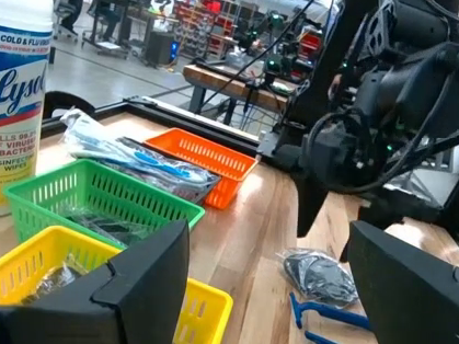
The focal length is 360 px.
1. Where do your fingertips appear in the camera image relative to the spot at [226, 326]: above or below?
The fingertips appear above the spot at [226, 326] in the camera image.
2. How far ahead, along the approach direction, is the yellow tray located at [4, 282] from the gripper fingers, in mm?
Still 102 mm.
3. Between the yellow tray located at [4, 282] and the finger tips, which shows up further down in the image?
The yellow tray located at [4, 282] is further down in the image.
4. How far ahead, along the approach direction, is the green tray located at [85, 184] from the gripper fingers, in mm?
Still 279 mm.
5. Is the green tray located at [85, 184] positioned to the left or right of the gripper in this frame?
Left!
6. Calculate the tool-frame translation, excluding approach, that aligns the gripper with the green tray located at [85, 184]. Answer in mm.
The in-plane displacement from the gripper axis to the green tray located at [85, 184] amounts to 187 mm to the left and 86 mm down.
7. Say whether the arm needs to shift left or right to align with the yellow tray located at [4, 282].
Looks like left.
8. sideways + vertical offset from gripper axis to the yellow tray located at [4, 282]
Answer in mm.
It's 169 mm to the left and 89 mm down.
